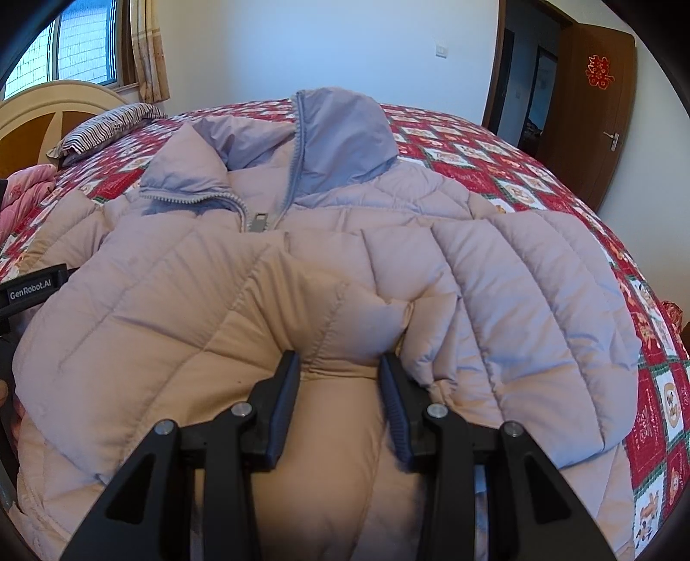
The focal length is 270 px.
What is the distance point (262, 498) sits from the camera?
2.46 inches

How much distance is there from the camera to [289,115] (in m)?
0.55

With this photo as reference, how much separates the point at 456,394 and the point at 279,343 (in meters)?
0.08

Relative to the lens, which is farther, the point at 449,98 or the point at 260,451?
the point at 449,98

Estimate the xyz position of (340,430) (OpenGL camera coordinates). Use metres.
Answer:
(0.002, -0.050, -0.089)

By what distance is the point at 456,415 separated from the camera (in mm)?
73

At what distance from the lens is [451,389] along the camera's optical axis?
98 millimetres

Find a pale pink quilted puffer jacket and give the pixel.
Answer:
[431,268]

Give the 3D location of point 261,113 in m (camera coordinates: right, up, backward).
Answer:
(-0.218, 0.534, -0.612)

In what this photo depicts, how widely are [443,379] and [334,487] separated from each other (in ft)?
0.20

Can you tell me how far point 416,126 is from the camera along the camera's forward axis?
507 millimetres

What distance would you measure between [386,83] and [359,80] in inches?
7.66

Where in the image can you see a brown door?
(600, 108)

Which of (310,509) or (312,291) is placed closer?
(310,509)

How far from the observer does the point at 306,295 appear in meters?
0.12

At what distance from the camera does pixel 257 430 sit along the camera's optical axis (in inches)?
2.82

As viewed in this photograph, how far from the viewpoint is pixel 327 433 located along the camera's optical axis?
8.7 centimetres

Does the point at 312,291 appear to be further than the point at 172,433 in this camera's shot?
Yes

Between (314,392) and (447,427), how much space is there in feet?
0.19
